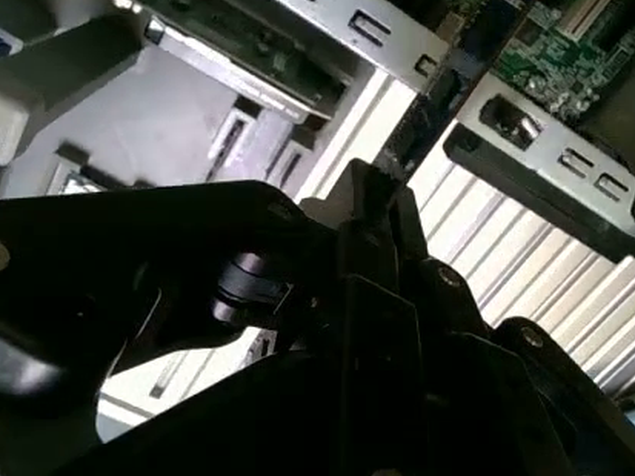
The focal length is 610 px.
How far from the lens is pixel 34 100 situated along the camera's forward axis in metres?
0.219

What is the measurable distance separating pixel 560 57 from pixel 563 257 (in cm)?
13.8

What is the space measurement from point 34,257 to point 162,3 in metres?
0.213

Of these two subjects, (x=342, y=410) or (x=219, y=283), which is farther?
(x=219, y=283)

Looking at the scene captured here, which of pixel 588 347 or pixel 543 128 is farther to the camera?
pixel 588 347

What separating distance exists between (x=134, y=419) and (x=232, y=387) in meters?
0.446

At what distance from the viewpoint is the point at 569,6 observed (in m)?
0.302

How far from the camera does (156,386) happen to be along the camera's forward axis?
47.0 cm

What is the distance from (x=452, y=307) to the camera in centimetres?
11.2

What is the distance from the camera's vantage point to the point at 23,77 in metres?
0.233

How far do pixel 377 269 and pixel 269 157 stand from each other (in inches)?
10.33

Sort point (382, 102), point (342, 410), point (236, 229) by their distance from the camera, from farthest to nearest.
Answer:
point (382, 102)
point (236, 229)
point (342, 410)

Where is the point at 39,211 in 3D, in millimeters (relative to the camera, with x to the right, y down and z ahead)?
(-38, -4, 85)

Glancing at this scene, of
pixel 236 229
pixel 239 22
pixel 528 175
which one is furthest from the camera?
pixel 239 22

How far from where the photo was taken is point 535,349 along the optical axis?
110 mm

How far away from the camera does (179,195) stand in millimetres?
102

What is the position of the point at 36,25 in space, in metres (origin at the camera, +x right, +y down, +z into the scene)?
(-0.145, -0.110, 0.318)

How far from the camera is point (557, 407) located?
10.2cm

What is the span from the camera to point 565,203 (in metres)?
0.213

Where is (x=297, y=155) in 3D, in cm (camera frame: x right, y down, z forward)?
(-1.1, -4.6, 34.1)

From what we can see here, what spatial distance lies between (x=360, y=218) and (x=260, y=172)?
246mm

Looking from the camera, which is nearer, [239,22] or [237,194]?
[237,194]

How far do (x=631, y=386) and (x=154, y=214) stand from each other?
449mm
